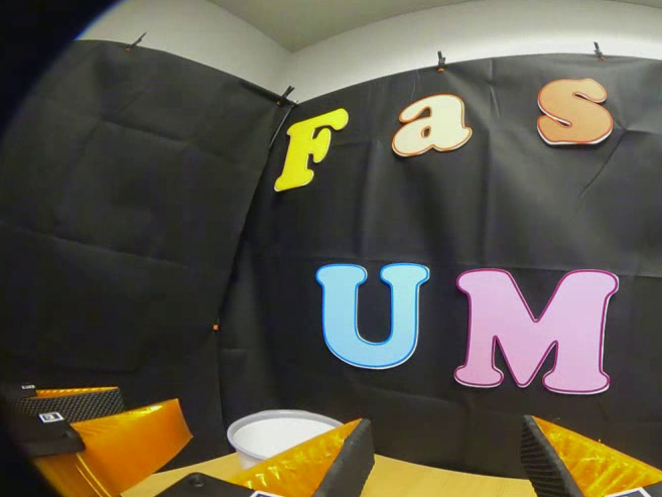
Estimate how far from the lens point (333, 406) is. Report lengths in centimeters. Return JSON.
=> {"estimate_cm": 70.4}
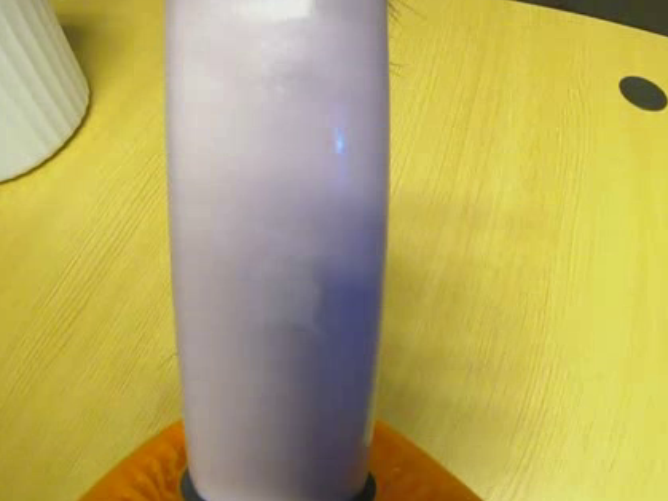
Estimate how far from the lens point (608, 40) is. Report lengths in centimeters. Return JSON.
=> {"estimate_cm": 36.1}
